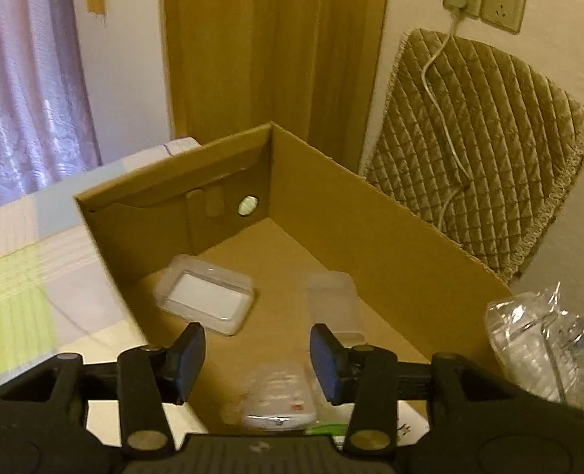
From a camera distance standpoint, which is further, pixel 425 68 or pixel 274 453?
pixel 425 68

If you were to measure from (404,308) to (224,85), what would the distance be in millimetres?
460

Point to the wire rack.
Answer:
(542, 347)

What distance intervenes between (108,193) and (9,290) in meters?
0.20

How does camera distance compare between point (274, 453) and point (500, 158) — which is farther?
point (500, 158)

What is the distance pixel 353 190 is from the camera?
0.33 metres

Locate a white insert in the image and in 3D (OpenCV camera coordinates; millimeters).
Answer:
(206, 294), at (-84, 57, 366)

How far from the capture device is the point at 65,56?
1.01 metres

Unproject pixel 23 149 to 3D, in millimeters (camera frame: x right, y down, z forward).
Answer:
(-970, -325, 1107)

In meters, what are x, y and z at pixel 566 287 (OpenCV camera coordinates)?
(0.566, 0.100, 0.627)

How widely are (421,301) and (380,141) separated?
1.810 feet

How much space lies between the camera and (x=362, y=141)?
93.7cm

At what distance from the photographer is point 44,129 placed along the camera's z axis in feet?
3.68

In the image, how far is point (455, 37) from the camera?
59.3 cm

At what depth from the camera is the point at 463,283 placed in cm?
26.9

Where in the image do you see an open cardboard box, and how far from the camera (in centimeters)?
(395, 240), 31.3 centimeters

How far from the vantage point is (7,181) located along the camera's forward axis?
1125mm

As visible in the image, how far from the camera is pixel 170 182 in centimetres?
33.1

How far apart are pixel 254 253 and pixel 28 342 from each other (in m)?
0.27

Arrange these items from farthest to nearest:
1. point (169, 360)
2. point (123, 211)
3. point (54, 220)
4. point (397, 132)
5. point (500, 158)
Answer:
point (397, 132)
point (500, 158)
point (54, 220)
point (123, 211)
point (169, 360)
